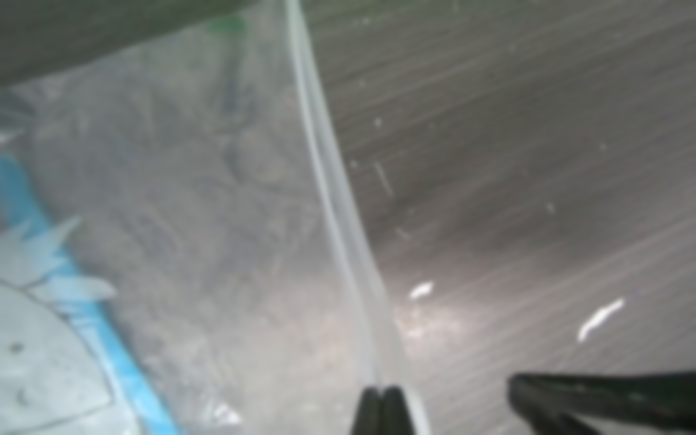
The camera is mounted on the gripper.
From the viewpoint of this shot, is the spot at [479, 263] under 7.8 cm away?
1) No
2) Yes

1) No

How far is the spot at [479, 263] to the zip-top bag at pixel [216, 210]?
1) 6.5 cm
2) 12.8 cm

2) 12.8 cm

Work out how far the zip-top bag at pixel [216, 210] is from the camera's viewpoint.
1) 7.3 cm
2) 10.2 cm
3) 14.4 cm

3) 14.4 cm

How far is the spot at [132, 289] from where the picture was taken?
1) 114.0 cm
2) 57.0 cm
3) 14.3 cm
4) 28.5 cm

3) 14.3 cm

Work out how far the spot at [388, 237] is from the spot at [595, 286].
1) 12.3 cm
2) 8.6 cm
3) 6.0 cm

1) 12.3 cm

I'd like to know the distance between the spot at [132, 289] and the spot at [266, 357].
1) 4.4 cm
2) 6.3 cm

2) 6.3 cm

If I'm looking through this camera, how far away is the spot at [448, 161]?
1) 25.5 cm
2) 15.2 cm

2) 15.2 cm

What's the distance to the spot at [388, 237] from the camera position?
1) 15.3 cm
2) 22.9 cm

1) 15.3 cm

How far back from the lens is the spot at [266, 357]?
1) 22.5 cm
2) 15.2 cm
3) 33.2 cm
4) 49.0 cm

2) 15.2 cm

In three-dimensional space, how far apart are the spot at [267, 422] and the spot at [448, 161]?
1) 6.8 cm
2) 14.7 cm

2) 14.7 cm

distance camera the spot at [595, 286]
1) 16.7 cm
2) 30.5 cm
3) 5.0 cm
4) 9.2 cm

1) 16.7 cm

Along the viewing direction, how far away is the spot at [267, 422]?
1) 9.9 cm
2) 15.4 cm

2) 15.4 cm

